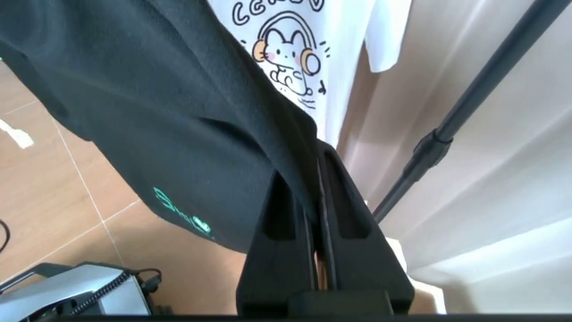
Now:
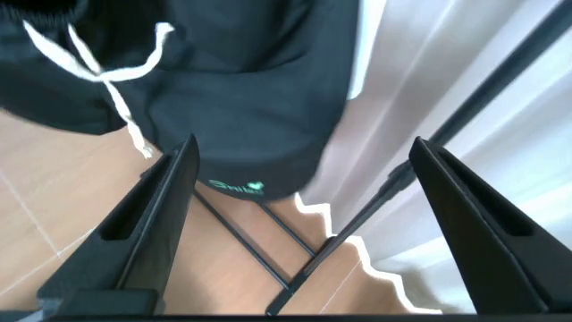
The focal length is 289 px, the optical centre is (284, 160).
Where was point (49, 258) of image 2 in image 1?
[96, 224]
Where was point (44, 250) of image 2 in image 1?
[92, 218]
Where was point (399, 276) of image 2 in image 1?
[441, 290]
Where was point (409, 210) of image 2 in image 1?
[455, 212]
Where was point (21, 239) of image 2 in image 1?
[75, 205]
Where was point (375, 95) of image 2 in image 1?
[418, 72]
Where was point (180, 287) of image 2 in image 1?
[205, 268]
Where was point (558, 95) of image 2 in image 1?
out of view
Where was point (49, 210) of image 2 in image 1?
[100, 182]
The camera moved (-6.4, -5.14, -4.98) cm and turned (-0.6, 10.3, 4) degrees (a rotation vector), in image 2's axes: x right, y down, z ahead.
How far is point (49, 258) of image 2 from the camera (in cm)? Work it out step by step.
In image 1: (96, 224)
Lens distortion: small
Corrected for the turn = (96, 224) rotated by (0.6, -10.3, -4) degrees = (18, 247)
Parallax in x = 18 - 49 = -31 px
Pixels from centre = 18 - 284 = -266 px
Depth = (focal length * move right - pixels from centre * move ahead) / parallax = (289 * (-6.4) - (-266) * (-4.98)) / (-31) = (-1849.6 - 1324.68) / (-31) = -3174.28 / (-31) = 102.4 cm
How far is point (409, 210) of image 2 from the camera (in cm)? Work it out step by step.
In image 1: (455, 212)
Lens distortion: small
Corrected for the turn = (455, 212) rotated by (0.6, -10.3, -4) degrees = (394, 195)
Parallax in x = 394 - 409 = -15 px
Pixels from centre = 394 - 284 = 110 px
Depth = (focal length * move right - pixels from centre * move ahead) / parallax = (289 * (-6.4) - 110 * (-4.98)) / (-15) = (-1849.6 - (-547.8)) / (-15) = -1301.8 / (-15) = 86.8 cm
